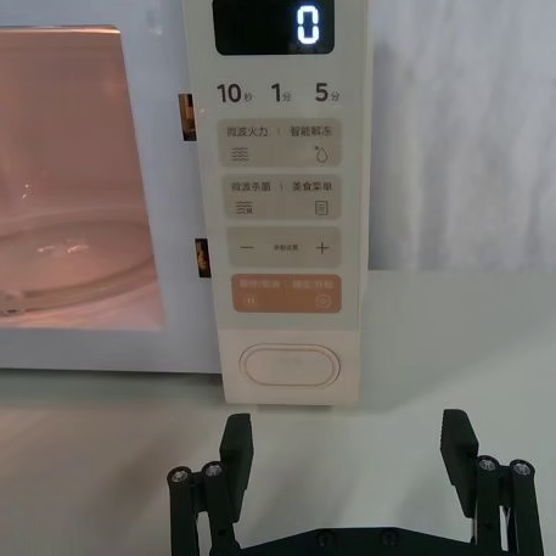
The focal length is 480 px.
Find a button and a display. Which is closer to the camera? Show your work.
Button: at (293, 366), depth ≈ 27.6 cm
Display: at (253, 23), depth ≈ 20.8 cm
Comparison: 20.8 < 27.6
Closer to the camera: display
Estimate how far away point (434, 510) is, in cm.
23.6
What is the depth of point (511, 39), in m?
0.491
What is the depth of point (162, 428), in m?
0.286
